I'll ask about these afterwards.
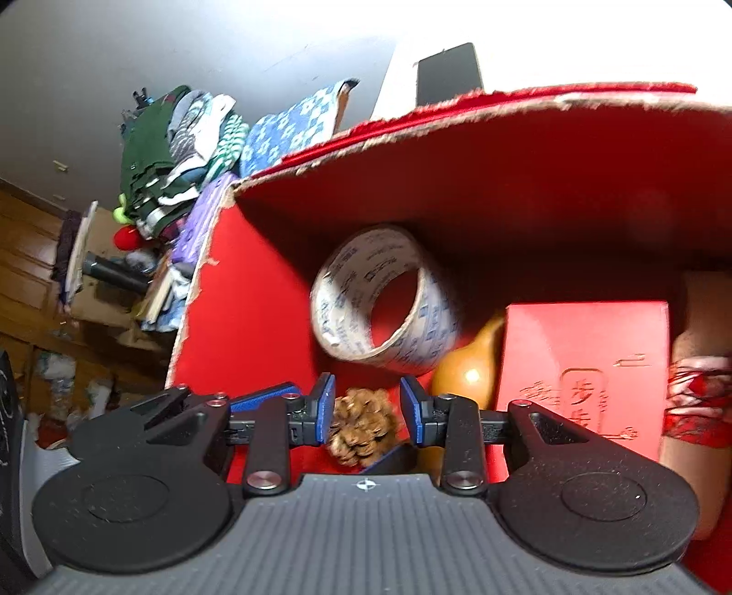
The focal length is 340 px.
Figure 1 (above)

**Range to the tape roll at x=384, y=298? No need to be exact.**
24 cm

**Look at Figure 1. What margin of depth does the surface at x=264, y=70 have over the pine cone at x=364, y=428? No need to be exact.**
26 cm

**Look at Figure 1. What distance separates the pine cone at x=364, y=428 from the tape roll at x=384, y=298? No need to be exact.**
9 cm

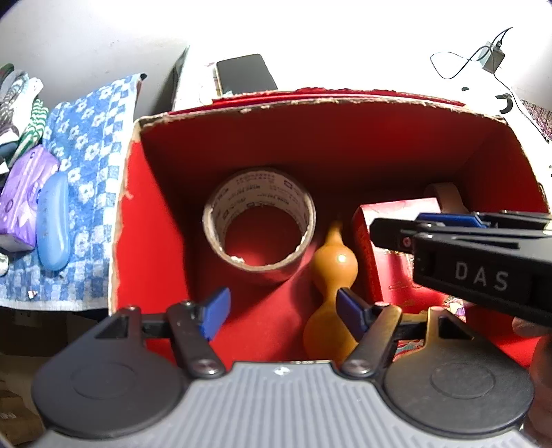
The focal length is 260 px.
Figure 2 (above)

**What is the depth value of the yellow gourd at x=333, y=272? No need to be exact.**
20 cm

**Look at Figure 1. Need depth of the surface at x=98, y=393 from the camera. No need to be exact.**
133 cm

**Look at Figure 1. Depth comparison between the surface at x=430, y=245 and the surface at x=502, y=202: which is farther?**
the surface at x=430, y=245

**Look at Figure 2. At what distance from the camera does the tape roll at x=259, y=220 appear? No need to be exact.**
25 cm

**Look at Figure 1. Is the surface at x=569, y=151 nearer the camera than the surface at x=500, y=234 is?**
yes

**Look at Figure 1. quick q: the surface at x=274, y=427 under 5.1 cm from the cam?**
no

